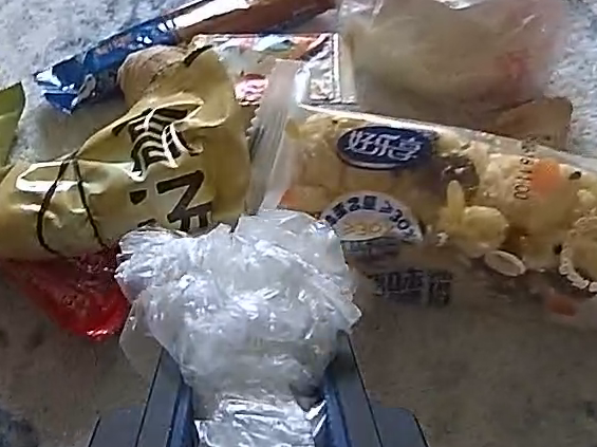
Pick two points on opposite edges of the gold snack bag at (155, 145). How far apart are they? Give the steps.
Actual span ≈ 6.0 cm
Endpoints: (9, 173), (245, 128)
Span in pixels = √((245 − 9)² + (173 − 128)²) = 240 px
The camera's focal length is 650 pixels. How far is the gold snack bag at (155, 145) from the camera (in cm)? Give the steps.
Depth = focal length × actual span / span in pixels = 650 × 6.0 / 240 = 16.2 cm
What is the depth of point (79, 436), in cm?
13.7
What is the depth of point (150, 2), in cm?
25.0
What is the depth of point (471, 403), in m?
0.129
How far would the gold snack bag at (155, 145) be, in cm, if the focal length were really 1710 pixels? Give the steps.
Depth = focal length × actual span / span in pixels = 1710 × 6.0 / 240 = 42.8 cm
